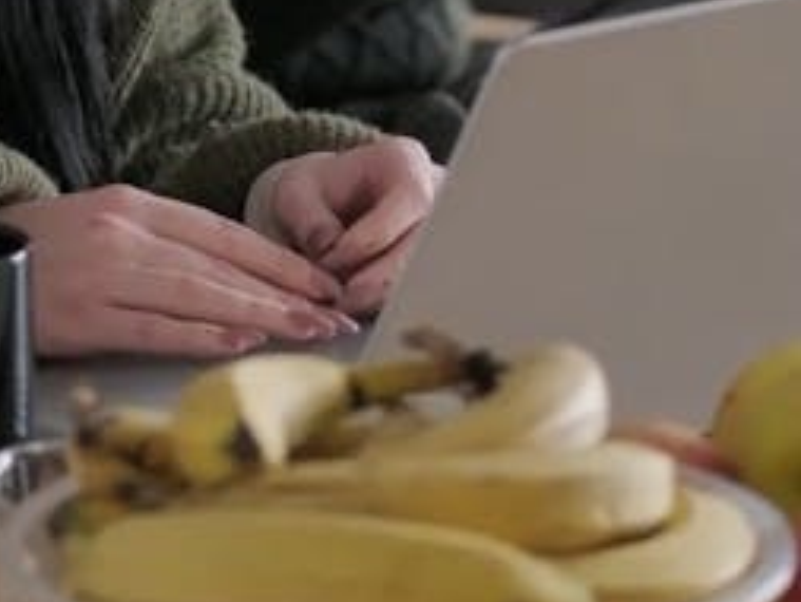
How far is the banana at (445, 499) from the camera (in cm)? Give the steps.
Edge pixels: (255, 499), (676, 474)
Real size ≈ 12.0 cm
Size in pixels = sqrt((676 - 255)^2 + (499 - 474)^2) = 422 px
Focal length ≈ 6290 px
Depth = focal length * real size / size in pixels = 6290 * 12.0 / 422 = 178.9 cm
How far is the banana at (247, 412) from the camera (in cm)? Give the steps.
Edge pixels: (166, 439), (350, 386)
Real size ≈ 5.6 cm
Size in pixels = sqrt((350 - 166)^2 + (439 - 386)^2) = 191 px
Depth = focal length * real size / size in pixels = 6290 * 5.6 / 191 = 184.4 cm
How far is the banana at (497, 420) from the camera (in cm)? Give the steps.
Edge pixels: (373, 442), (609, 434)
Real size ≈ 7.0 cm
Size in pixels = sqrt((609 - 373)^2 + (442 - 434)^2) = 236 px
Depth = focal length * real size / size in pixels = 6290 * 7.0 / 236 = 186.6 cm
